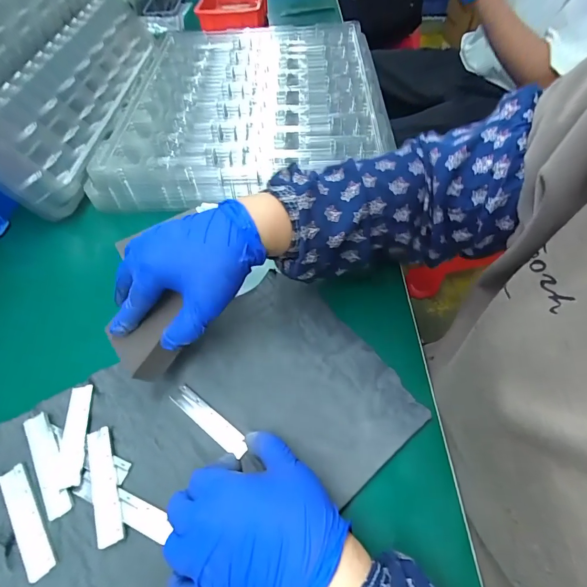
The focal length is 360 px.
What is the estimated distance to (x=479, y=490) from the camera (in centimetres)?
24.3

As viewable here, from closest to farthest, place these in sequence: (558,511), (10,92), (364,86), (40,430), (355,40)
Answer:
(558,511)
(40,430)
(10,92)
(364,86)
(355,40)

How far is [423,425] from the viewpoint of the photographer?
0.290m

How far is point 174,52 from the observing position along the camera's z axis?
637 millimetres

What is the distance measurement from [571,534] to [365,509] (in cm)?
12.6

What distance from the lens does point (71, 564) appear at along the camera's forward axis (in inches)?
9.56

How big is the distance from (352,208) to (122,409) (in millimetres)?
256

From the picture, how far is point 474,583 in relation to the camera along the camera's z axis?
23.6cm

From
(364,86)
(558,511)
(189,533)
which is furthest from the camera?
(364,86)

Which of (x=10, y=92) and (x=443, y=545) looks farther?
(x=10, y=92)

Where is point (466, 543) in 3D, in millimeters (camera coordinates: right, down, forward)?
(121, 176, 251)

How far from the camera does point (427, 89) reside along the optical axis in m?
0.993

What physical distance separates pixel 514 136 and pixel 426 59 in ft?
3.109

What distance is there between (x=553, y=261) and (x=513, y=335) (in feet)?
0.158

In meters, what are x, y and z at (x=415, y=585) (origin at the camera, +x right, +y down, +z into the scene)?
(0.069, 0.163, 0.200)

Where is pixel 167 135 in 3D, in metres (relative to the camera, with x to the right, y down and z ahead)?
(-0.176, -0.221, 0.499)

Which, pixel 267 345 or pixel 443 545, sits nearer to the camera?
pixel 443 545

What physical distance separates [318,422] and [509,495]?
13.6cm

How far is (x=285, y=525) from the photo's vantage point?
0.203 meters

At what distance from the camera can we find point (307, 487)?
22.0 cm

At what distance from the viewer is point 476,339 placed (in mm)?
241
